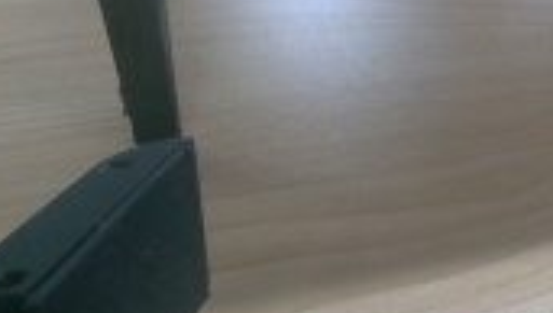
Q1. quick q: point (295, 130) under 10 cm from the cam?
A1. no

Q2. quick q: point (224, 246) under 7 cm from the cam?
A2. no

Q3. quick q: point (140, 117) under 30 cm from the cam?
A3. yes

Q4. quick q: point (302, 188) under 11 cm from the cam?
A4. no

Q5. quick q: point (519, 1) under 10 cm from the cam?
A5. no

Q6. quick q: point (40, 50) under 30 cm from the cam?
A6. yes

